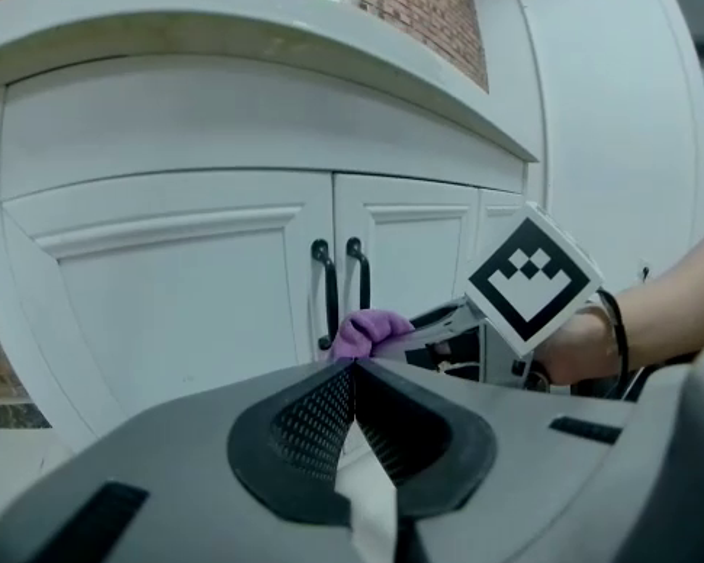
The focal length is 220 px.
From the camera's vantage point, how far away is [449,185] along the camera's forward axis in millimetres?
281

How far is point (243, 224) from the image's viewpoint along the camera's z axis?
0.158 m

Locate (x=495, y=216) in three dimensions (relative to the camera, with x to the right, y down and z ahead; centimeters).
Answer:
(30.8, -13.1, 40.4)

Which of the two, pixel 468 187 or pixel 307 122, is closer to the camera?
pixel 307 122

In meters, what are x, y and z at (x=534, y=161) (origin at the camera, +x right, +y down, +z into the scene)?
(0.503, -0.312, 0.437)

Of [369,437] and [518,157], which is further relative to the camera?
[518,157]

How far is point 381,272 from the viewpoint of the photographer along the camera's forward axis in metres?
0.258

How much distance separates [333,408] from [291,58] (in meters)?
0.235

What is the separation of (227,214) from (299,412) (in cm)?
14.4

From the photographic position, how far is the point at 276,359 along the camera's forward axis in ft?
0.704

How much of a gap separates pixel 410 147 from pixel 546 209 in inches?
52.62

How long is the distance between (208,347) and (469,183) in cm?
41.2

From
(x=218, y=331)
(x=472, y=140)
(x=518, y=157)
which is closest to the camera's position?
(x=218, y=331)

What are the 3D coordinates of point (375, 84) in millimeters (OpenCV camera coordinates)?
(23, -193, 165)

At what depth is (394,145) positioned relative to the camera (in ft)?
0.684

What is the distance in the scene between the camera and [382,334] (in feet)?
0.633

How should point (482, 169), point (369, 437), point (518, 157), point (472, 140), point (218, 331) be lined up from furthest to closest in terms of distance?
point (518, 157), point (482, 169), point (472, 140), point (218, 331), point (369, 437)

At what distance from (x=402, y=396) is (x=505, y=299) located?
80 mm

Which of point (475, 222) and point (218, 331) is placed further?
point (475, 222)

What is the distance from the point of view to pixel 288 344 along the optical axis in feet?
0.714

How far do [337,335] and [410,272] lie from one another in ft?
0.473

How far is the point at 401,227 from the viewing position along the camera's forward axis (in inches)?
10.10

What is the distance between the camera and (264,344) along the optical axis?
0.203 meters
